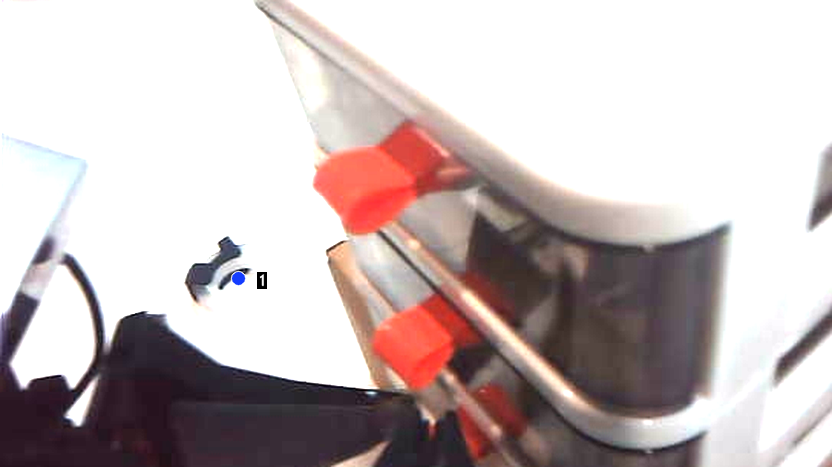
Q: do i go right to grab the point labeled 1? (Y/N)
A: N
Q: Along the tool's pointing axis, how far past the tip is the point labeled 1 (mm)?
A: Approximately 266 mm.
